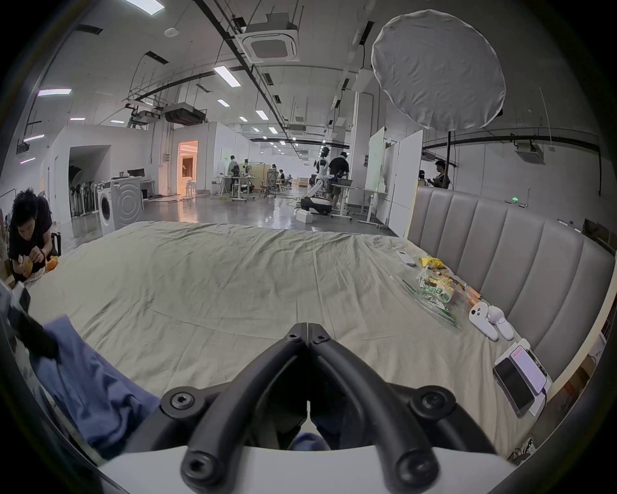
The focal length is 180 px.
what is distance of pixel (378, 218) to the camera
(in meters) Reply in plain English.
Looks like 3.99 meters.
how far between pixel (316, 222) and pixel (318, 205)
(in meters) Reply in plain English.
I get 0.70 meters.
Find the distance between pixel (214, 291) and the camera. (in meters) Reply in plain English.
It's about 0.43 meters away.
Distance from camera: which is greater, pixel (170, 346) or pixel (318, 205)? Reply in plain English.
Pixel (318, 205).
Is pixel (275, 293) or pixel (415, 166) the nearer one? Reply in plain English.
Pixel (275, 293) is the nearer one.
